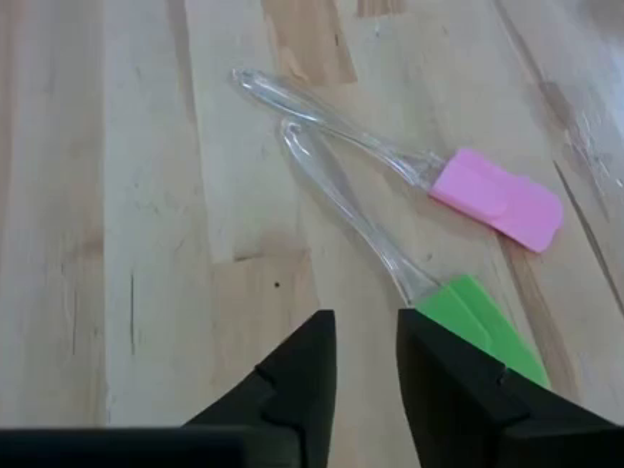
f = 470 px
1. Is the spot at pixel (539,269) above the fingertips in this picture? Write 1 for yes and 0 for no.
1
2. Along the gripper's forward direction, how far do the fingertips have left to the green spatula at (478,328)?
7.8 cm
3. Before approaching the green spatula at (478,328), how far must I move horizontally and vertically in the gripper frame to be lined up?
right 5.1 cm, down 4.2 cm
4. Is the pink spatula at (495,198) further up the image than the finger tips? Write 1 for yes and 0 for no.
1
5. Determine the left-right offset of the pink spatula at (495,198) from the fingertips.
right 6.6 cm
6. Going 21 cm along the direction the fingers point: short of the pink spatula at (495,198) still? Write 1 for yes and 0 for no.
0
